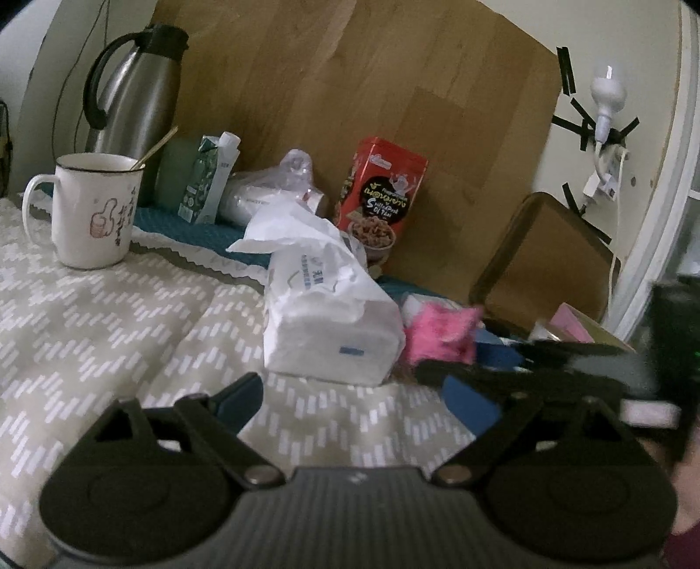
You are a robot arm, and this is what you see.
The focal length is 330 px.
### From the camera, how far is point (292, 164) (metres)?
0.457 m or so.

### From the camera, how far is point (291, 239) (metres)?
0.191 m or so.

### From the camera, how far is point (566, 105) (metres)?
0.466 m or so.

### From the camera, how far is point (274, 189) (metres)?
0.430 m or so.

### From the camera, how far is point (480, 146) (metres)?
0.488 m or so.

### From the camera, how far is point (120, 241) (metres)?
0.217 m or so.

